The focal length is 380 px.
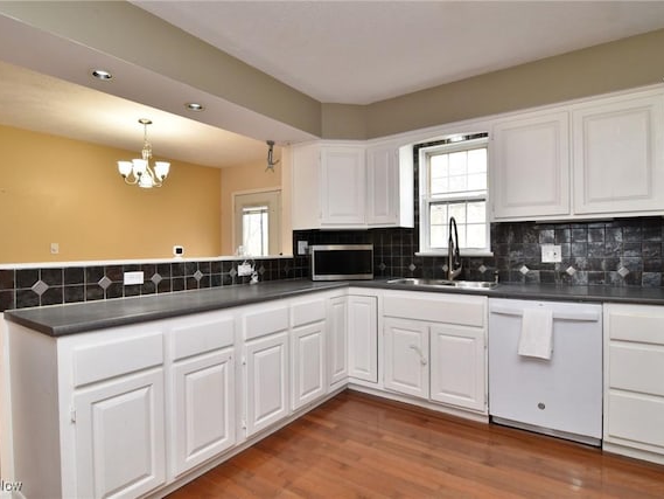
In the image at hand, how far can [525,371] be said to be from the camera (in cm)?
233

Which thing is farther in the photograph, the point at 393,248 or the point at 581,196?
the point at 393,248

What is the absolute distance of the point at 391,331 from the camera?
9.25ft

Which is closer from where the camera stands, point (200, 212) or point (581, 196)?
point (581, 196)

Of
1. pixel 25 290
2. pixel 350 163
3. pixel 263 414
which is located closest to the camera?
pixel 25 290

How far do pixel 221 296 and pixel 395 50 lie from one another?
1.90 meters

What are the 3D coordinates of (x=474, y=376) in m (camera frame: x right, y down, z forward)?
(0.93, 0.83, 2.49)

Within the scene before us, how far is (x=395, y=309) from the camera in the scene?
280cm

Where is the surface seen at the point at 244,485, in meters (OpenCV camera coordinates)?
(-0.43, 1.16, 1.87)

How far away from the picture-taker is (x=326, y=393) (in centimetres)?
277

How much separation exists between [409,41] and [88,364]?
7.91ft

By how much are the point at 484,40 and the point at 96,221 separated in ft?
14.6

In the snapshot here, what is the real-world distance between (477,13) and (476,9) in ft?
0.12

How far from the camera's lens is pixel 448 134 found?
116 inches

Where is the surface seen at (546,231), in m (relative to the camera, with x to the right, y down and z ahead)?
(1.55, -0.13, 2.77)

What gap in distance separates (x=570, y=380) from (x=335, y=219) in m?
2.02

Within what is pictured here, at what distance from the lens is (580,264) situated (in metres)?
2.65

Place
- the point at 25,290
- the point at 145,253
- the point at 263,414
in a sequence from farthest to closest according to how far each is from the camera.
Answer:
the point at 145,253
the point at 263,414
the point at 25,290

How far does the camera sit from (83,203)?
4.42m

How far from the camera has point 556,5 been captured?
6.68 feet

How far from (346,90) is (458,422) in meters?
2.61

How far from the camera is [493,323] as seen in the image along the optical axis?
2.43m

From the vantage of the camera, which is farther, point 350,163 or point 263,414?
point 350,163
